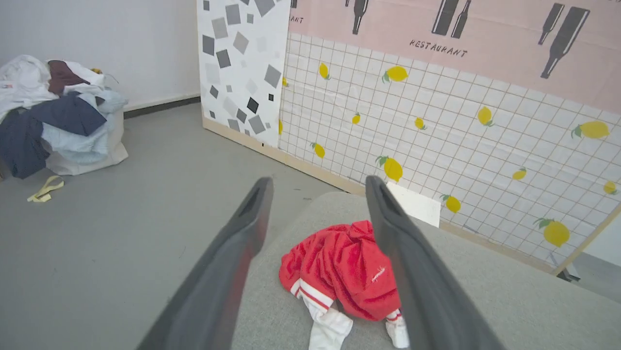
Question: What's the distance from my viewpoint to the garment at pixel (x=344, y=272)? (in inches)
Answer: The range from the camera to the garment at pixel (x=344, y=272) is 10.9 in.

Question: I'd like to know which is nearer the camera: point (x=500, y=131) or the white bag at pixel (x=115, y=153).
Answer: Between point (x=500, y=131) and the white bag at pixel (x=115, y=153), the one closer to the camera is point (x=500, y=131).

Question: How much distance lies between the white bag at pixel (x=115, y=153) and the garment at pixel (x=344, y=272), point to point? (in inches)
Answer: The 3D distance between the white bag at pixel (x=115, y=153) and the garment at pixel (x=344, y=272) comes to 47.5 in.

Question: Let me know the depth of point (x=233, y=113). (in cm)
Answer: In this image, the depth of point (x=233, y=113) is roughly 127.3 cm.

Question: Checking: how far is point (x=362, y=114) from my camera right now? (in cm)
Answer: Along the camera's viewing axis, point (x=362, y=114) is 93.8 cm out.

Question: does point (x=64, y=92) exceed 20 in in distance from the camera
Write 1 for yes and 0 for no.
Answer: 1

